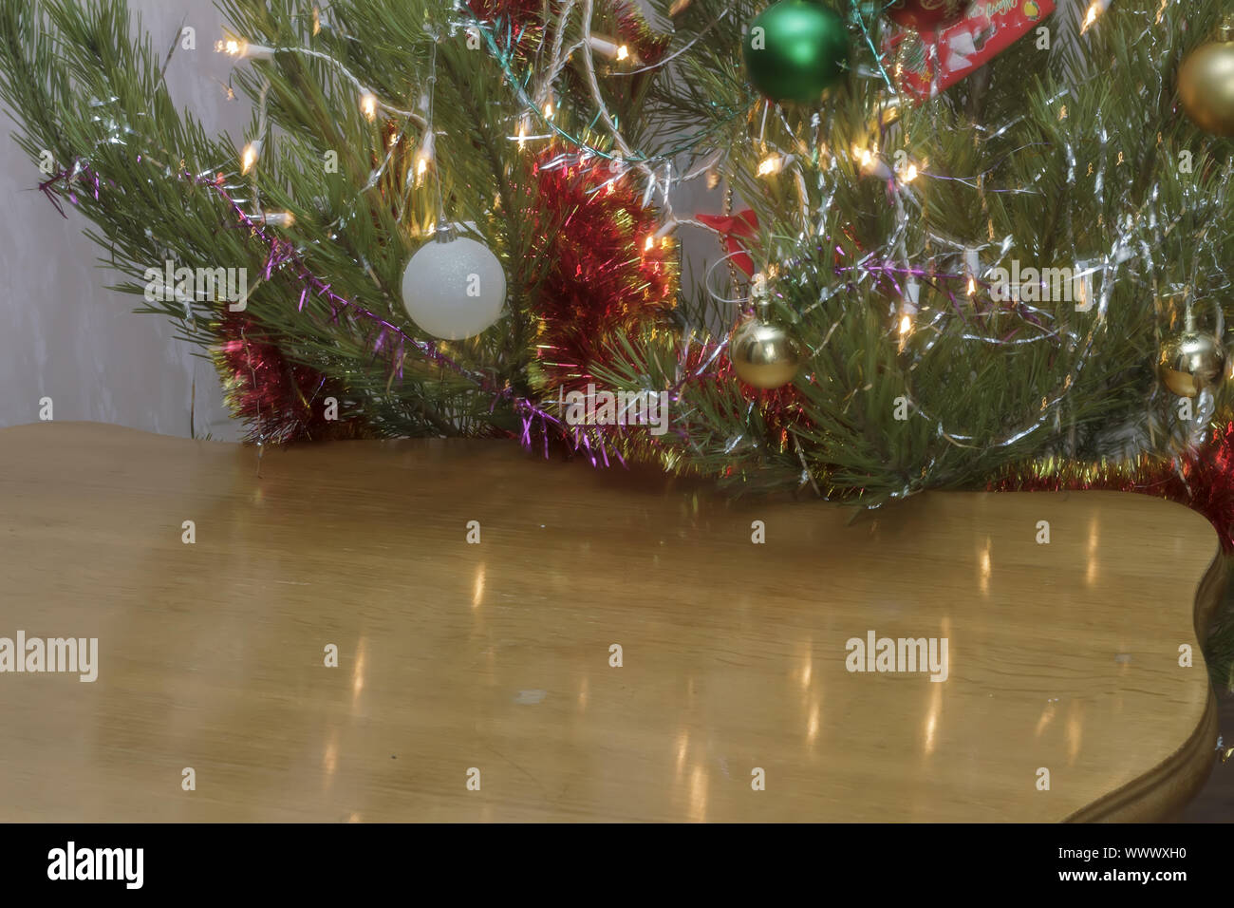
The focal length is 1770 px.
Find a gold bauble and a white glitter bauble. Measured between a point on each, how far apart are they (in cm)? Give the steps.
Gold bauble: pixel (764, 353), depth ≈ 99.6 cm
White glitter bauble: pixel (453, 287), depth ≈ 99.5 cm
Offset across the image ≈ 17.9 cm
Depth offset = 99.6 - 99.5 = 0.1 cm
Total distance = sqrt(offset across the image^2 + depth offset^2) = sqrt(17.9^2 + 0.1^2) = 17.9 cm
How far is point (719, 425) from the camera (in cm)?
106.1
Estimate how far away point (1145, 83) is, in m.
1.04
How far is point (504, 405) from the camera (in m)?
1.19
